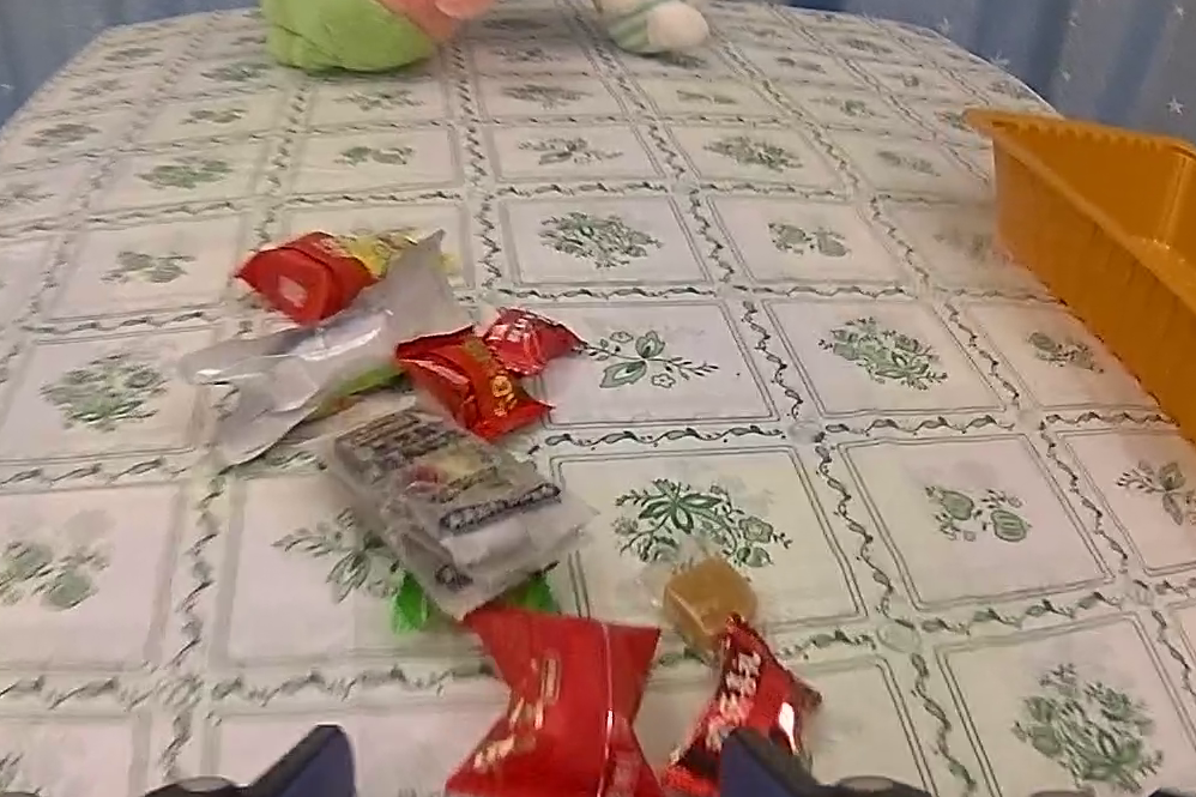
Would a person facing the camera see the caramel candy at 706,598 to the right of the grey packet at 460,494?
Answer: no
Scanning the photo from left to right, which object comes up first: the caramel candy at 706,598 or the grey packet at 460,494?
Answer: the grey packet
